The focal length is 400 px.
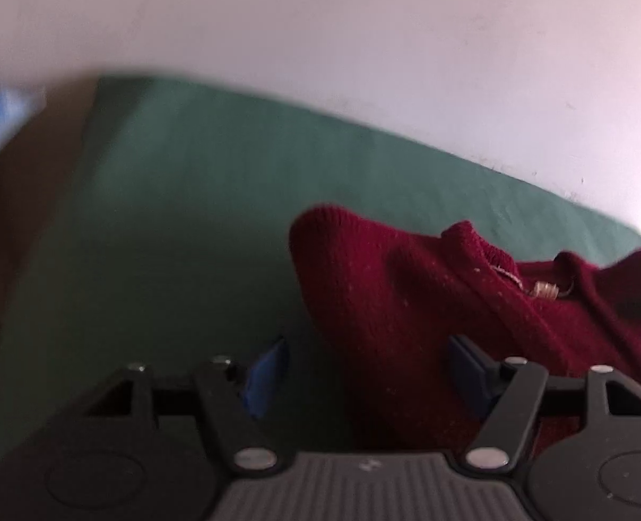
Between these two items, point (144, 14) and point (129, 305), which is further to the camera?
point (144, 14)

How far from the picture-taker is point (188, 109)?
289 mm

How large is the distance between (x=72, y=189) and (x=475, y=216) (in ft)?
1.070

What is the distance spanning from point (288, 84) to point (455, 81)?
16.9 cm

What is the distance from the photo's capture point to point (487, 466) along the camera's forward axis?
0.055 metres

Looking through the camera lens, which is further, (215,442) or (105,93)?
(105,93)

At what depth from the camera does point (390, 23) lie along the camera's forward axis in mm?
308

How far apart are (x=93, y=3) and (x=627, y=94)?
61.4cm

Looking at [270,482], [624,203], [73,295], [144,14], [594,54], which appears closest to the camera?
[270,482]

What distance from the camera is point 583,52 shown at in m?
0.325

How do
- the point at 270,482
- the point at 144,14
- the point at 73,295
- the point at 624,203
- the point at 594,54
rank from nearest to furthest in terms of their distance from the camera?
the point at 270,482, the point at 73,295, the point at 144,14, the point at 594,54, the point at 624,203

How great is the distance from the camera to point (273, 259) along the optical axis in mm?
225

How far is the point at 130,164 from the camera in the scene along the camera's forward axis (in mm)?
230

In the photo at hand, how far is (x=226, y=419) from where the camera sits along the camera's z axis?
75 mm

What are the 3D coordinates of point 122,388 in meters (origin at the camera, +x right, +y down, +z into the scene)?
(-0.051, 0.032, 0.087)

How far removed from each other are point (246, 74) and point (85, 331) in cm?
27.3

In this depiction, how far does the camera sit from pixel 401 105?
37.8 cm

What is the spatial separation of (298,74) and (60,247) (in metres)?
0.261

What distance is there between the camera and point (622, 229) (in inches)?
21.07

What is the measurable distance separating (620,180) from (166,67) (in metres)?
0.644

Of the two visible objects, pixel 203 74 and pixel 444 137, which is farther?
pixel 444 137

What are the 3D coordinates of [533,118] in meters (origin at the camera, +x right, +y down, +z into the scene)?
(0.248, -0.169, 0.399)

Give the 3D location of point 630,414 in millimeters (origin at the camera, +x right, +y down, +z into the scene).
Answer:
(71, 38, 66)
